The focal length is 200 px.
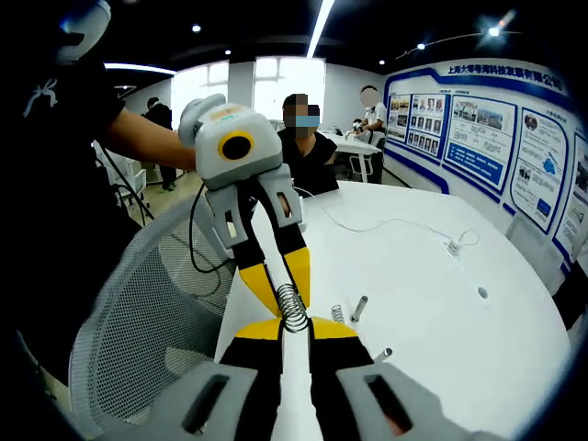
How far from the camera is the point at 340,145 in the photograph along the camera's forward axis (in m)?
2.036

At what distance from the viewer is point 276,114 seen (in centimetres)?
399.5

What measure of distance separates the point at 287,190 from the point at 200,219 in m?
0.247

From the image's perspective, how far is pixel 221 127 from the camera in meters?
0.118

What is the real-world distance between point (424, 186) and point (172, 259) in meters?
3.507

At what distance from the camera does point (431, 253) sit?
1.445 ft

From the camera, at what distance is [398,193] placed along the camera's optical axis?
2.625 feet

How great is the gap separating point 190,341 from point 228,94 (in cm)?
504.1

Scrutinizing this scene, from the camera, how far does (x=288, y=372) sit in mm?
209

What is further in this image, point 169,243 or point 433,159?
point 433,159

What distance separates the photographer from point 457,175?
1.905 m

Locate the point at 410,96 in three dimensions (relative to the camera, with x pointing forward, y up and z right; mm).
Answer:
(2624, 2517, 2171)

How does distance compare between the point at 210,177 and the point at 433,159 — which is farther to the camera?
the point at 433,159

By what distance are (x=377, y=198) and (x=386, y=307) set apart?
51.4 cm

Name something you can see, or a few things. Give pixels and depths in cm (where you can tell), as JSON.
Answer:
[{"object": "loose spring", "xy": [336, 313], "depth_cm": 29.4}, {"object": "mesh chair", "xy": [156, 302]}]

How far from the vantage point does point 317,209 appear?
614 millimetres

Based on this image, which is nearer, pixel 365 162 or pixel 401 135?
pixel 365 162

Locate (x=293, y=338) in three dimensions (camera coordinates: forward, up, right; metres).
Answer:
(0.257, -0.167, -0.006)
